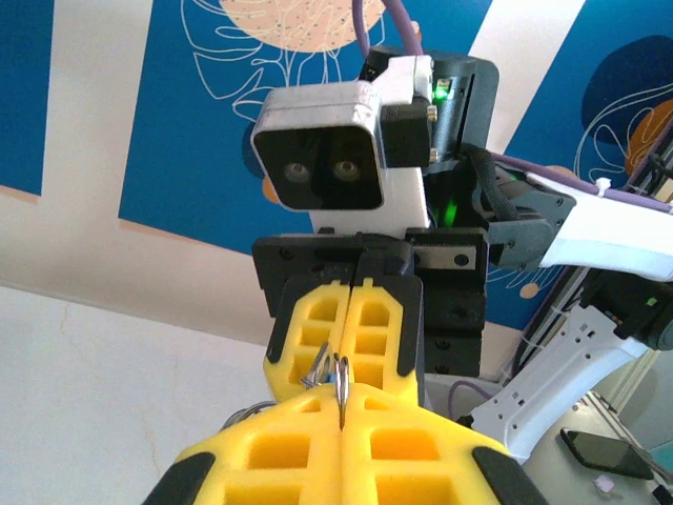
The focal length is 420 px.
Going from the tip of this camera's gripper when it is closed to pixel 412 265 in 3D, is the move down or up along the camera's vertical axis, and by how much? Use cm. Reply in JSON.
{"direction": "up", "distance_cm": 2.9}

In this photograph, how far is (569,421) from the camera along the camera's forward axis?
83.2cm

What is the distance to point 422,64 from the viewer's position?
15.0 cm

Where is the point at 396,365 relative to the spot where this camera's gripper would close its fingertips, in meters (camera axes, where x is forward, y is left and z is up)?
(0.038, -0.017, -0.001)

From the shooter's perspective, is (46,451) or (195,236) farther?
(195,236)

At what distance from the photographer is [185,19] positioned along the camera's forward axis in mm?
532

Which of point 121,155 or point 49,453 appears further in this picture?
point 121,155

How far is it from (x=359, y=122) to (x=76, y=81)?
1.936 ft

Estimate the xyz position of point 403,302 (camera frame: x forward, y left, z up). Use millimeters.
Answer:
(146, -23, -18)

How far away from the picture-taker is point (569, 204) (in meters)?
0.268

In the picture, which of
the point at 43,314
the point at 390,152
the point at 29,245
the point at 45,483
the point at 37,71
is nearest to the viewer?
the point at 390,152

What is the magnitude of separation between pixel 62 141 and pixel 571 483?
958 mm

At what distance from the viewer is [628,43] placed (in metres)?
0.594

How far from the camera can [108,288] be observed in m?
0.700

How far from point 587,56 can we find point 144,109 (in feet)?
2.104

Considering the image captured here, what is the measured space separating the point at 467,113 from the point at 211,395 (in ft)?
1.677

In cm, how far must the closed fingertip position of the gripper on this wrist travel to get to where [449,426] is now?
2.9

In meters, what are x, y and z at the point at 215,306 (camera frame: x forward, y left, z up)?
(0.735, 0.217, -0.097)

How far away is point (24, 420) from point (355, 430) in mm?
546

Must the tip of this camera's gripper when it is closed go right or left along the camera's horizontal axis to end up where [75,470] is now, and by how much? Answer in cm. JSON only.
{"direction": "left", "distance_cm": 27.8}

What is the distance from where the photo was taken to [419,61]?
15.2cm

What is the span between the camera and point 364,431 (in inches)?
2.75

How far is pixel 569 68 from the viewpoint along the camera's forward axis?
23.70 inches

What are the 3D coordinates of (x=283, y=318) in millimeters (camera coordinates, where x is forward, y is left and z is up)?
(151, 20, -24)

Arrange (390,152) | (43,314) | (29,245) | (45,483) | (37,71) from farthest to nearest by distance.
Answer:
(29,245)
(43,314)
(37,71)
(45,483)
(390,152)

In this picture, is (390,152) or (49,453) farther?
(49,453)

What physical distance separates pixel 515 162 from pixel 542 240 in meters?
0.094
